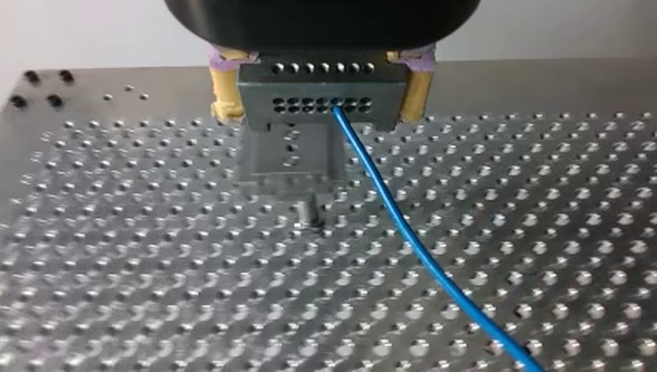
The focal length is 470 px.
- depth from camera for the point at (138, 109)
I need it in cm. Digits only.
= 36.9
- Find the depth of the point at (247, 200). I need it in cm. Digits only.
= 31.4
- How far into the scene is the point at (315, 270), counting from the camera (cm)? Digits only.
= 28.1
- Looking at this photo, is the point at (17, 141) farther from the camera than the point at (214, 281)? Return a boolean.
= true
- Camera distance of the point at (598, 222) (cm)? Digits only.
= 29.6
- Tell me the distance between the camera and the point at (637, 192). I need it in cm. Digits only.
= 30.8
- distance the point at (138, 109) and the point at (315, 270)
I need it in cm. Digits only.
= 19.9
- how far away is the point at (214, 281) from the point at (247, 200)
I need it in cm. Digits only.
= 5.9
